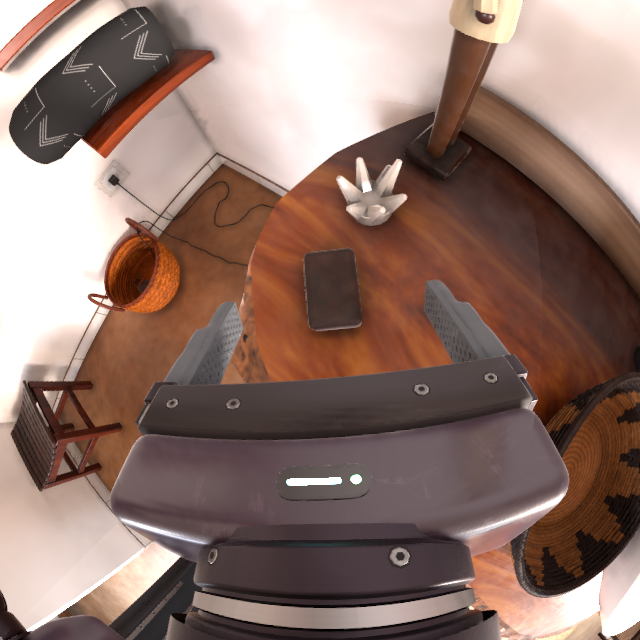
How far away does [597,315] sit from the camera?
0.950 feet

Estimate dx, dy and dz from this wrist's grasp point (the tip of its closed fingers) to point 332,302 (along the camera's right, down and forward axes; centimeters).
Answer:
(0.7, -1.0, 13.9)

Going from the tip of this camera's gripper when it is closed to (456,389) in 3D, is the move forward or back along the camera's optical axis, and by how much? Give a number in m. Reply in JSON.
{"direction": "back", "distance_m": 0.097}

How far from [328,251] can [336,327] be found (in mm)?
86

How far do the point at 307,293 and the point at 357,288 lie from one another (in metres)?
0.055

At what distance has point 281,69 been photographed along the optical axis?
474 millimetres

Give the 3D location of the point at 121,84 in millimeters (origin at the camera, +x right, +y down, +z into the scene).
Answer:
(-504, -598, 411)

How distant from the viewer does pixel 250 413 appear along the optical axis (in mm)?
69

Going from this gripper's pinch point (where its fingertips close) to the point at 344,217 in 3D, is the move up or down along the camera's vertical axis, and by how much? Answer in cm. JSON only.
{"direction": "up", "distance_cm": 12.4}

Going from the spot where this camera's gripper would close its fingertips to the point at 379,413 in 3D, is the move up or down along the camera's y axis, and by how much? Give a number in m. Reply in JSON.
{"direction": "down", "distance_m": 0.031}

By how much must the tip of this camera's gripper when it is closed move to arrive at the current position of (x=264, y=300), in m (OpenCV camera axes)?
(-0.074, -0.015, 0.179)

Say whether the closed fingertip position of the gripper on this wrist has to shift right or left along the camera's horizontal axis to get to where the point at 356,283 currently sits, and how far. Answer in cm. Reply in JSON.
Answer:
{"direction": "right", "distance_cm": 3.4}

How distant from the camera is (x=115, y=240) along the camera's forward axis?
3.495 ft

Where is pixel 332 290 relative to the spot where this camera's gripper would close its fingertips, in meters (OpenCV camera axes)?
(0.007, -0.023, 0.141)

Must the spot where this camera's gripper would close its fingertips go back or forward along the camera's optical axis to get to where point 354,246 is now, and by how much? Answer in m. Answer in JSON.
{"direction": "forward", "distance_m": 0.178}

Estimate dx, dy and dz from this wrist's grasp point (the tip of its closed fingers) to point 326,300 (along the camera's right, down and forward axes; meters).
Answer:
(0.001, -0.012, 0.140)

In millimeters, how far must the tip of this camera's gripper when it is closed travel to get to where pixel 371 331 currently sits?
170

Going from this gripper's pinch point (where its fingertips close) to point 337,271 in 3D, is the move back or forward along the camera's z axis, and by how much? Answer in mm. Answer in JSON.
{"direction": "forward", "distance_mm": 144}

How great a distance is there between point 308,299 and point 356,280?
0.185 feet

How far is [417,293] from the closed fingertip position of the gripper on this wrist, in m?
0.197
